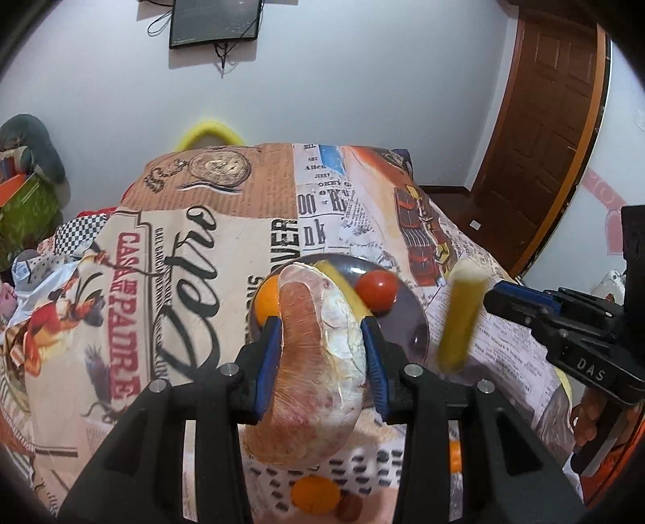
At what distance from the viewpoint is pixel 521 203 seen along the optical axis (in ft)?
4.810

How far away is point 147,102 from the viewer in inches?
29.70

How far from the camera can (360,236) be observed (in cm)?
37.8

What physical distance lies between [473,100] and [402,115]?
73.6cm

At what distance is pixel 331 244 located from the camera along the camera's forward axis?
361 millimetres

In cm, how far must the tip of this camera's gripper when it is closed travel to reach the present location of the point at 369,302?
14.0

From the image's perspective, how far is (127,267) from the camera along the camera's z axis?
25.4 centimetres

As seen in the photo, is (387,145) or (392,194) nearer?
(392,194)

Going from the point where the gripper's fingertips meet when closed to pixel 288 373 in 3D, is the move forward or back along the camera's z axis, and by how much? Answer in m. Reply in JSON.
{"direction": "back", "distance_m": 0.026}

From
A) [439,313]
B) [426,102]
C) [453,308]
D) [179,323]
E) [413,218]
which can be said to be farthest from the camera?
[426,102]

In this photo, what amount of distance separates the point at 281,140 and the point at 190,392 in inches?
52.29

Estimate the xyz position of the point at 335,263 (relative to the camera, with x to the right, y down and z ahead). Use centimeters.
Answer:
(1.6, 0.5, 31.4)

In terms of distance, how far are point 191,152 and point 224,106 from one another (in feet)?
2.417

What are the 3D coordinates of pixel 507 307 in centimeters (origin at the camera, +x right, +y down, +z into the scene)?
(11.9, 3.1, 12.6)

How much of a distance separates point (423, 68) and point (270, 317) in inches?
66.41

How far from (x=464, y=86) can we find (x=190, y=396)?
2063mm

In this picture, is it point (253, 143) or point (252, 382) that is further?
point (253, 143)

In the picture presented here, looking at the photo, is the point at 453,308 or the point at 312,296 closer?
the point at 312,296

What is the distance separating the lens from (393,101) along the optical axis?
4.038ft

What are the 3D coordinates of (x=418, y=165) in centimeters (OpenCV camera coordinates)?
(70.8, -69.9, 166.5)

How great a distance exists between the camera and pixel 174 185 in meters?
0.368

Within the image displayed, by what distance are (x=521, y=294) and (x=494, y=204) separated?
6.960ft

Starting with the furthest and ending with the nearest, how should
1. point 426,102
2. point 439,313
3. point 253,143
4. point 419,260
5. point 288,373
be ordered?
point 426,102
point 253,143
point 419,260
point 439,313
point 288,373

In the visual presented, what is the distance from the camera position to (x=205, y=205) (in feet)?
1.149

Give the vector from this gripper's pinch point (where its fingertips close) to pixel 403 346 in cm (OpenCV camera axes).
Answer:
(8.6, 5.8, 11.5)

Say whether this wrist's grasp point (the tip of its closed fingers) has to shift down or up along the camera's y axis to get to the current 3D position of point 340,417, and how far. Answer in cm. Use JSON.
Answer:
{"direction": "down", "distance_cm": 3.2}

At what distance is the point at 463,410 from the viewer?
0.058m
